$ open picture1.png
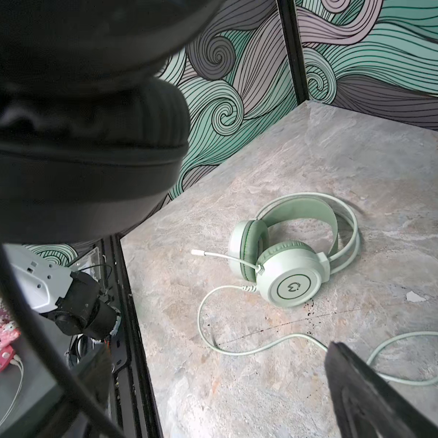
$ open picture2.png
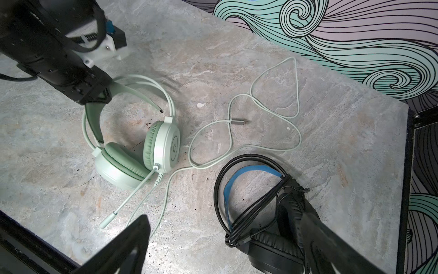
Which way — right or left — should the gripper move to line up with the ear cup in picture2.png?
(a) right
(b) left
(b) left
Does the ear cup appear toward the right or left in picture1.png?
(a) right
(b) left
(a) right
